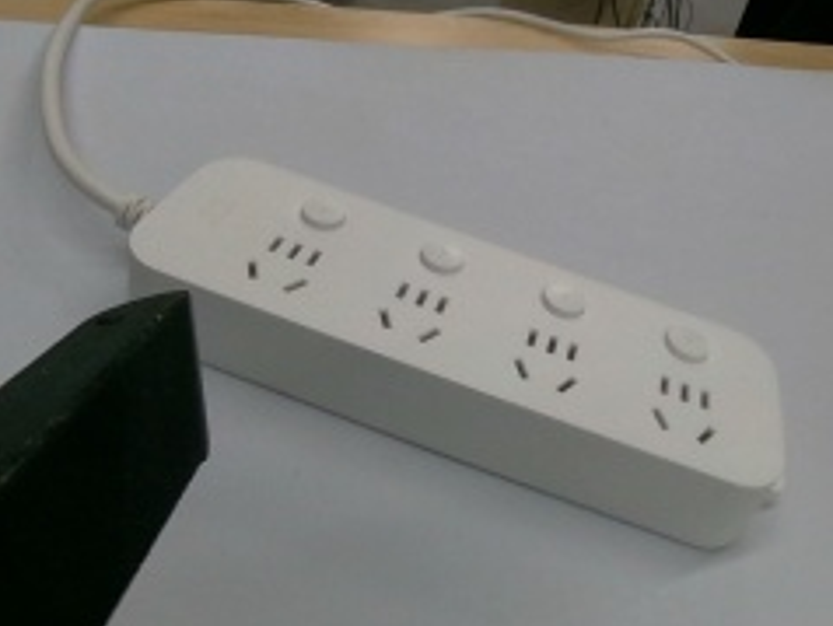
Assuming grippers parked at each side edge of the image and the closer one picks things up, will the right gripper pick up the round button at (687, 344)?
yes

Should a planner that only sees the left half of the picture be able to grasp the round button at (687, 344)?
no

